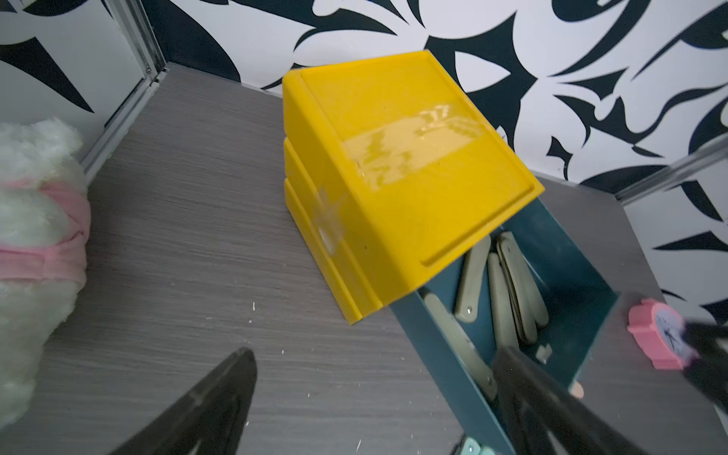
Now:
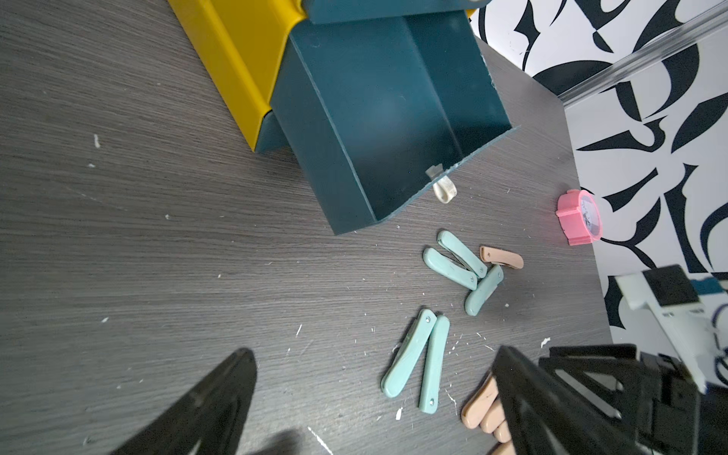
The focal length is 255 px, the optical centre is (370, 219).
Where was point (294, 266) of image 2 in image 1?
[357, 389]
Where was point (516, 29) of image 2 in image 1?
[549, 154]
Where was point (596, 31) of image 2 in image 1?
[634, 145]
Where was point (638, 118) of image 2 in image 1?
[719, 218]
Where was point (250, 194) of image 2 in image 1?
[329, 332]
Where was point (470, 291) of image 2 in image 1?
hidden
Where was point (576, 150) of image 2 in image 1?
[648, 250]
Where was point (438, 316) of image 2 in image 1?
[483, 445]
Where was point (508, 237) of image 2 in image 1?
hidden
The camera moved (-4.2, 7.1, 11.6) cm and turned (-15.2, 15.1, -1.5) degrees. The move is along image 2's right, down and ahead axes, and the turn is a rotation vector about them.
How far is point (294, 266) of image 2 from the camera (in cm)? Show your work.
In image 1: (357, 389)
Lens distortion: small, but non-square pixels can throw off triangulation
Depth ≈ 24.2 cm
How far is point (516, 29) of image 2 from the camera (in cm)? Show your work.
In image 1: (549, 154)
Lens distortion: small, but non-square pixels can throw off triangulation
Depth ≈ 55.5 cm
